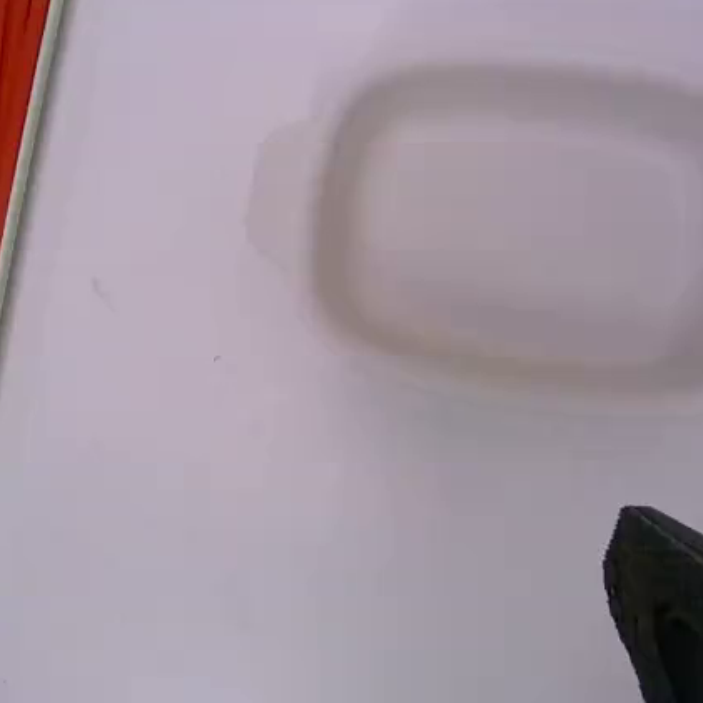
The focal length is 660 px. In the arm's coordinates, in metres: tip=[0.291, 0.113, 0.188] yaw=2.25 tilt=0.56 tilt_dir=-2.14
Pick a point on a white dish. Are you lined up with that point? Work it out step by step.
White dish: pixel (541, 227)
Where the gripper would land: (390, 416)
Error right in the image: about 0.071 m
Error up in the image: about 0.088 m
Image right, in the arm's axes = (cos(yaw), sin(yaw)) = (cos(2.25), sin(2.25)) = (-0.628, 0.778)
Image up, in the arm's axes = (-sin(yaw), cos(yaw)) = (-0.778, -0.628)
Move = error right * image right + error up * image up = 0.071 * (-0.628, 0.778) + 0.088 * (-0.778, -0.628) = (-0.113, 0.000) m
Target = tip + move = (0.291, 0.113) + (-0.113, 0.000) = (0.178, 0.113) m
Length of the move = sqrt((-0.113)^2 + 0.000^2) = 0.113 m
Lined up (within 0.02 m)? 0.113 >= 0.02, so no
